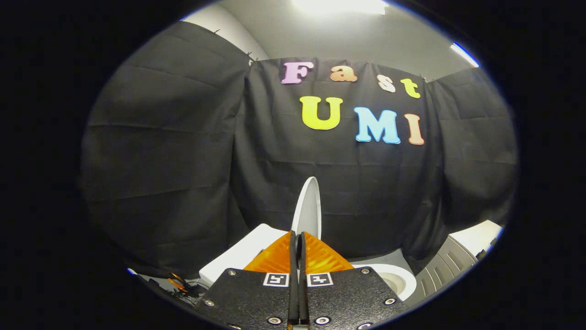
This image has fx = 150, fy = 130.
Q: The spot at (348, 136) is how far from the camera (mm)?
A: ~1011 mm
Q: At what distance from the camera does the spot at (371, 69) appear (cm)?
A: ~97.5 cm
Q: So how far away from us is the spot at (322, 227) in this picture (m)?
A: ~1.034 m
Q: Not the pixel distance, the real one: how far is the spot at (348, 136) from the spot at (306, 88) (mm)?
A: ~565 mm
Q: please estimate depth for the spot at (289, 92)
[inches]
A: ~41.1 in
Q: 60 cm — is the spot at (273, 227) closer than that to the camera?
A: no
